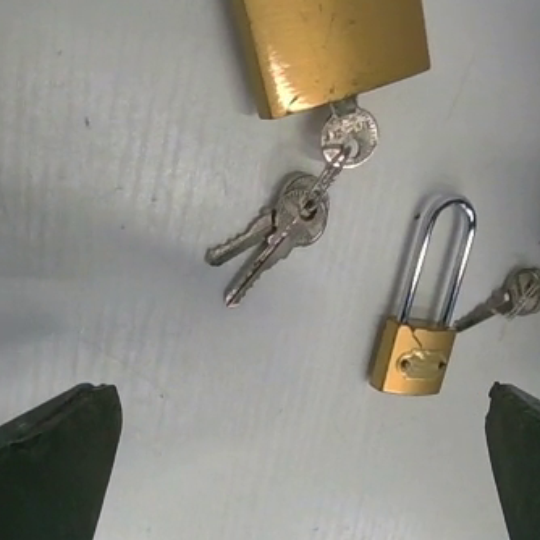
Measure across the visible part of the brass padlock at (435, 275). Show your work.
Physical size: about 7.4 cm
Edges: (401, 393), (458, 196)
Size in pixels = sqrt((458 - 401)^2 + (393 - 196)^2) = 205 px
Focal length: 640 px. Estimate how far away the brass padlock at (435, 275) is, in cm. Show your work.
Depth = focal length * physical size / size in pixels = 640 * 7.4 / 205 = 23.1 cm
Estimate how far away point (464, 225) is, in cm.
23.7
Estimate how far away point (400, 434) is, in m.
0.252
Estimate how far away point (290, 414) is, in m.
0.221
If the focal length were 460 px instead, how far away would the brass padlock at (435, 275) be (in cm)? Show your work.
Depth = focal length * physical size / size in pixels = 460 * 7.4 / 205 = 16.6 cm
